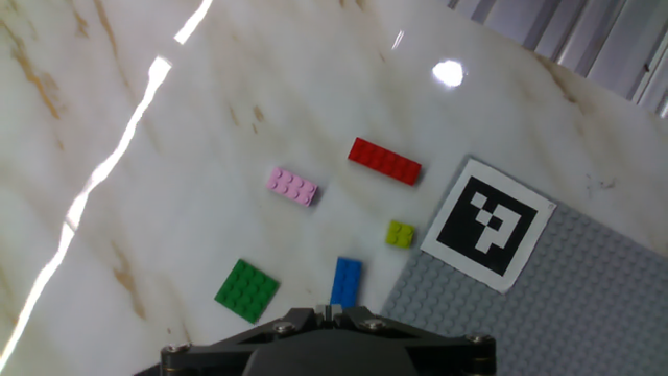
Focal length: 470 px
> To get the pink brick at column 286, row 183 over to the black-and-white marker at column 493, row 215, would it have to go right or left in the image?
right
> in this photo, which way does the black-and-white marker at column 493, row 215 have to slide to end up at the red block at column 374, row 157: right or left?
left
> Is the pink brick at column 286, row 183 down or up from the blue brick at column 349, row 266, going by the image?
up
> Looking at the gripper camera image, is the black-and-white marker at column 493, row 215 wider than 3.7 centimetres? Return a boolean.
true
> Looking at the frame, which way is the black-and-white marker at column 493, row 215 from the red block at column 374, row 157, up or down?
down
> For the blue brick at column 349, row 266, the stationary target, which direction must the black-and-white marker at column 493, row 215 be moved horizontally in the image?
left
